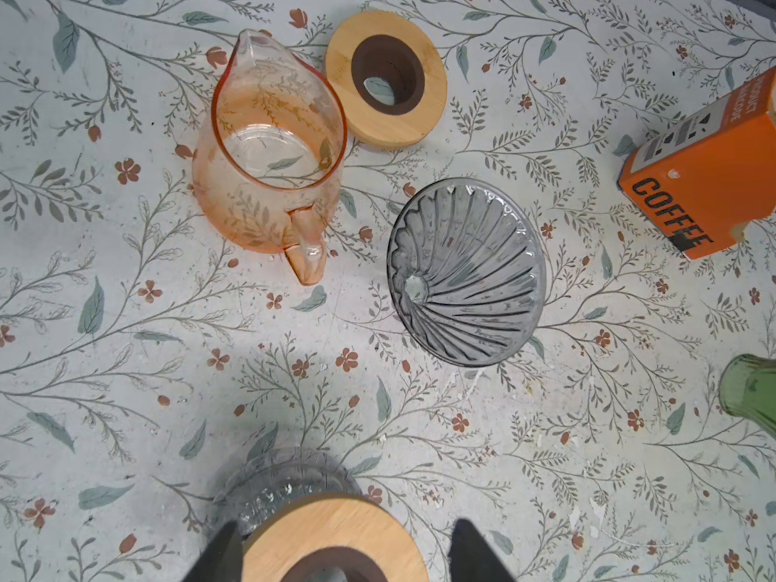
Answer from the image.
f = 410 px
[INFO] the pitcher separation from fingertips: 29 centimetres
